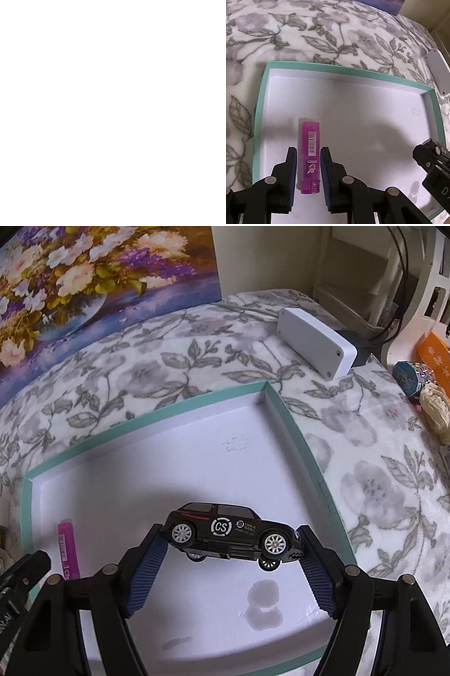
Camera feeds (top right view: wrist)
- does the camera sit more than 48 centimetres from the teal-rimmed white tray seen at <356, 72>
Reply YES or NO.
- NO
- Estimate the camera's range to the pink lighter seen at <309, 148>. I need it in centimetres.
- 15.3 centimetres
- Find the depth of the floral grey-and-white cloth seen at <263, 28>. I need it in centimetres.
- 19.7 centimetres
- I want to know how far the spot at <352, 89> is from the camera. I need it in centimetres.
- 21.1 centimetres
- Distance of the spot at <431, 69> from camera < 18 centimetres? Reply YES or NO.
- NO
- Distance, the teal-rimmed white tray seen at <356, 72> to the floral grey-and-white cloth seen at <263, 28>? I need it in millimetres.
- 166 millimetres
